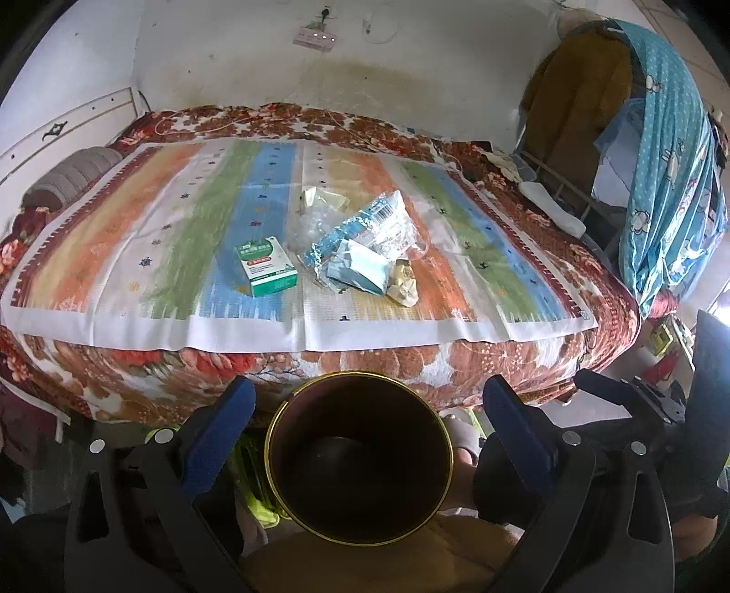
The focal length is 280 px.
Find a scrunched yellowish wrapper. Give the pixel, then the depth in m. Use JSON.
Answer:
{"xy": [404, 284], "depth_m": 0.421}

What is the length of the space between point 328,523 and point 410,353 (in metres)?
0.276

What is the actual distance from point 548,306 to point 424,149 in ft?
3.025

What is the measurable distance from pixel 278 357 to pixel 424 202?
590 mm

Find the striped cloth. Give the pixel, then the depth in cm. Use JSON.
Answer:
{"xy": [136, 255], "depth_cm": 35.3}

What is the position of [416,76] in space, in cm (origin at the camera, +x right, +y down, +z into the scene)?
(22.6, -108.4, 101.6)

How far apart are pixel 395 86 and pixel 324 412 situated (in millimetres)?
1376

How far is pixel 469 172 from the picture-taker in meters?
1.123

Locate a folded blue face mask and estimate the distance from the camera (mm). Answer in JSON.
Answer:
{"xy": [360, 269], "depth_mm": 384}

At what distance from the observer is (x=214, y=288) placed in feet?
1.164

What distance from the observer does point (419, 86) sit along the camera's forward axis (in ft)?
3.460

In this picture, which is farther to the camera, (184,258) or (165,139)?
(165,139)

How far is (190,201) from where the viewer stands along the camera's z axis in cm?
49.3

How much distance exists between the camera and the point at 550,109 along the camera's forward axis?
93.1 cm

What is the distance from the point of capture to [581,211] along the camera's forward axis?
3.086 ft

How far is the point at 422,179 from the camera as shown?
0.902 meters

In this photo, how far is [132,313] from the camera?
0.953 ft

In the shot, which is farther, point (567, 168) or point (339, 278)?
point (567, 168)

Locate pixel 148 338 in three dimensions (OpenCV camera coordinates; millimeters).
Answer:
(-294, 49, 286)

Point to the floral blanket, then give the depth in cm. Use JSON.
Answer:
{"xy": [524, 370], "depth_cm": 47.5}

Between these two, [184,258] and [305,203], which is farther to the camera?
[305,203]

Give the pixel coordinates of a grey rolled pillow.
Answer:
(75, 175)
